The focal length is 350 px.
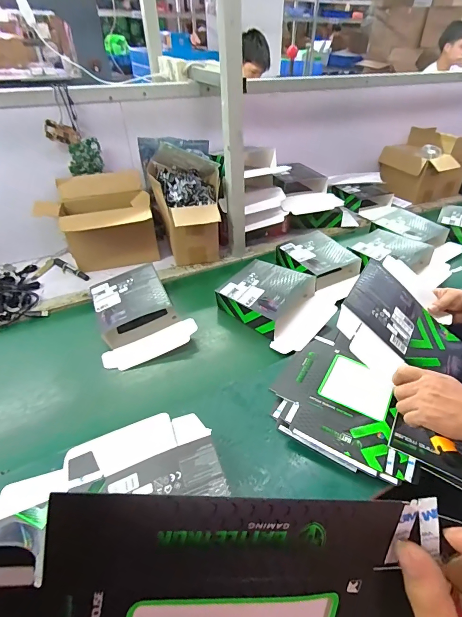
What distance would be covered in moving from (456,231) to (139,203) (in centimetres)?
101.5

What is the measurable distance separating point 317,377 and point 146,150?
2.754 ft

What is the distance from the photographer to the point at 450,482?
0.514m

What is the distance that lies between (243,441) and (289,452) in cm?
8.1

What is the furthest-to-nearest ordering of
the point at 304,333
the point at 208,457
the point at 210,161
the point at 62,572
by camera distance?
the point at 210,161, the point at 304,333, the point at 208,457, the point at 62,572

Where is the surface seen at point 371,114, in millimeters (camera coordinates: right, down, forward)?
(867, -1177, 2161)

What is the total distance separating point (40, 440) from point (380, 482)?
1.936 feet

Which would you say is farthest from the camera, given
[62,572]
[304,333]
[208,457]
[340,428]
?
[304,333]

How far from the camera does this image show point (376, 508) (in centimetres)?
18.5

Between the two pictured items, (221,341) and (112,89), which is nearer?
(221,341)

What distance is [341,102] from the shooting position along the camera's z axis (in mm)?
2106

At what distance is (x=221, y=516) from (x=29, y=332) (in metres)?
0.826

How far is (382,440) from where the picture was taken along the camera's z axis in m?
0.558

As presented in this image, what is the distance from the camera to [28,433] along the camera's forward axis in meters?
0.646

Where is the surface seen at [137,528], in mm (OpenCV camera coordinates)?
(-45, 108, 167)

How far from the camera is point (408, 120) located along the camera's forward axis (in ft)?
7.172

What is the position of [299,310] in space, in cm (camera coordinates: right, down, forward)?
(16.5, 0.7, 82.7)

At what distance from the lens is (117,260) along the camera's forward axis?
103.2 centimetres

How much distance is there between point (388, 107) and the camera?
7.020 ft

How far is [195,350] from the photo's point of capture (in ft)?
2.573

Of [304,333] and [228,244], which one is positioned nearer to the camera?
[304,333]

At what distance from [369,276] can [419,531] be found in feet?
1.873

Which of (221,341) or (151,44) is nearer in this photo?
(221,341)
